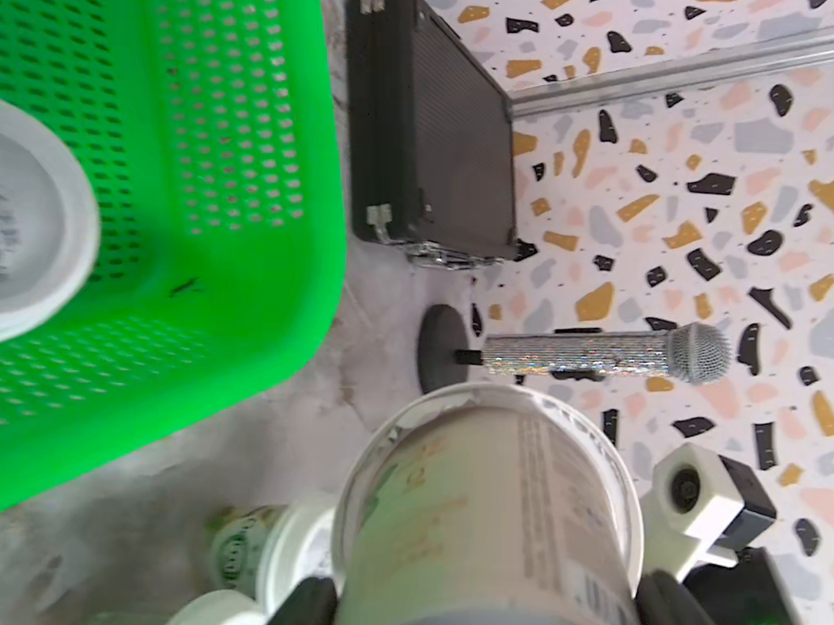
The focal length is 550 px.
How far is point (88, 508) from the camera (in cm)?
26.0
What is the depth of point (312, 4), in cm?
27.6
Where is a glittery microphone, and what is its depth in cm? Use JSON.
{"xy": [687, 355], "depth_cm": 46.0}
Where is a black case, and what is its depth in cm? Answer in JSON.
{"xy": [433, 193], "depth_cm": 48.4}
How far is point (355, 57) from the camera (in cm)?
46.9
